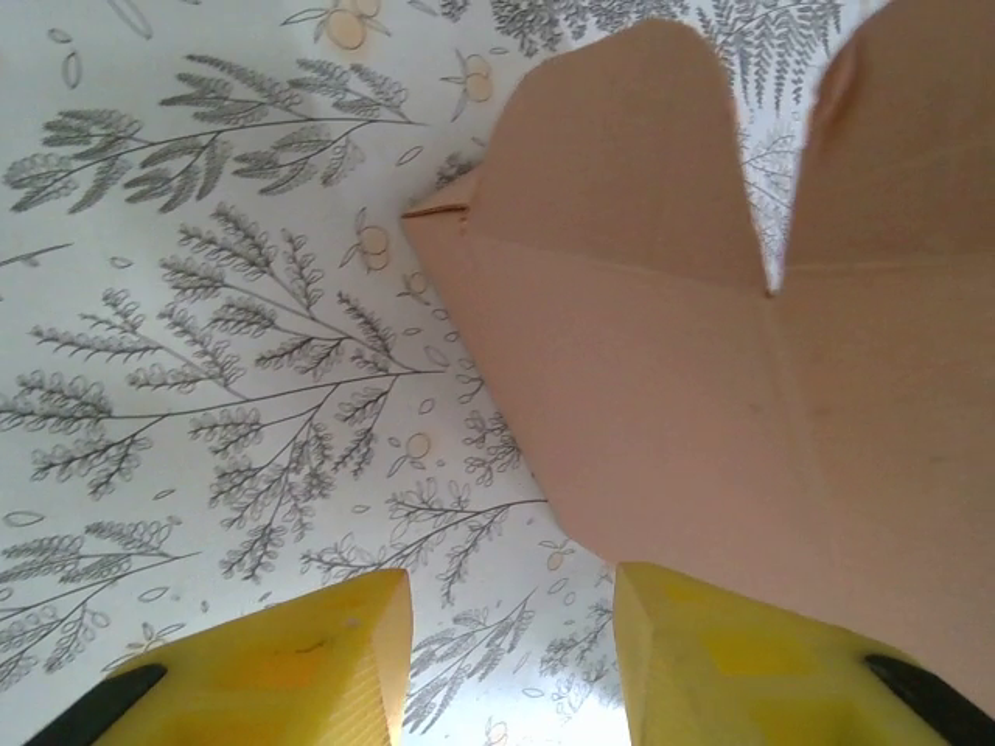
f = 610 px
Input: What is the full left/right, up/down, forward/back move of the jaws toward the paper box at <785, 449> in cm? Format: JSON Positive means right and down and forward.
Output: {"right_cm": 5.2, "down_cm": -0.9, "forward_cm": 2.8}
